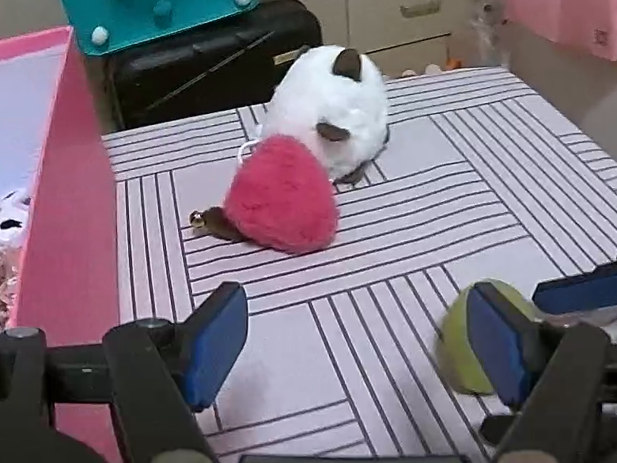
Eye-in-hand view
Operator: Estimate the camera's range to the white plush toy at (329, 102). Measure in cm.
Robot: 32.9 cm
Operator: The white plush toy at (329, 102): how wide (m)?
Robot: 0.071 m
